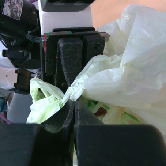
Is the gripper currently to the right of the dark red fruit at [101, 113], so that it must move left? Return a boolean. False
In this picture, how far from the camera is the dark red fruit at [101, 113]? Around 153 mm.
